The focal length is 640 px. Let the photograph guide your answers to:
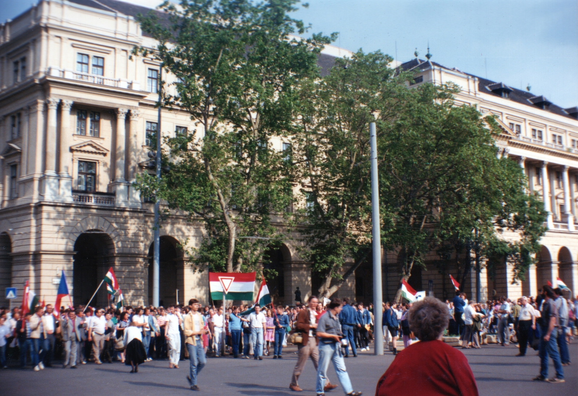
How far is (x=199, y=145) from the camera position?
1339 inches

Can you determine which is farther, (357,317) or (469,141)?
(469,141)

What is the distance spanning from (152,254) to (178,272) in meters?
2.60

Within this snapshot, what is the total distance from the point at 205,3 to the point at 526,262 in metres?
30.2

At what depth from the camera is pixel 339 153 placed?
126 feet

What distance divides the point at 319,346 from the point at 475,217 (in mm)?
29460

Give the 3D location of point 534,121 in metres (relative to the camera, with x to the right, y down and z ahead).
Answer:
(26.09, -8.11, 67.94)

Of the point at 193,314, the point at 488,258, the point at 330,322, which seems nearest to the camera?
the point at 330,322

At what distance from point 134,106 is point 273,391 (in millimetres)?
32336

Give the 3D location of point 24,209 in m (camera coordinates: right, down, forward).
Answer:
(-15.69, 0.67, 37.91)

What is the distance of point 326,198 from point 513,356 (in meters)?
20.8

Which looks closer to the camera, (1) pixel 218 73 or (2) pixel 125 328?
(2) pixel 125 328

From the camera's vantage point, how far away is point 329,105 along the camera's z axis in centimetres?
3662

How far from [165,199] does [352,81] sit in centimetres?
1277

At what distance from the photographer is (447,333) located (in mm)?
26859

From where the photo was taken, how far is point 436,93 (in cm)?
3869

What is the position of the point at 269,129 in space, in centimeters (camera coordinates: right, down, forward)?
(-103, -366, 3422)

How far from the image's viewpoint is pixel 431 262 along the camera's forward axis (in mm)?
57250

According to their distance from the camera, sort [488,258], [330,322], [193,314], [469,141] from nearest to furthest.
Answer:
[330,322] → [193,314] → [469,141] → [488,258]

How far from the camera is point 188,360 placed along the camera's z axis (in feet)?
69.3

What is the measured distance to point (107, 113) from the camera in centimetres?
4150

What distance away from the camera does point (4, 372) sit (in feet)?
58.4

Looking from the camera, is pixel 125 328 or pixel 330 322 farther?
pixel 125 328
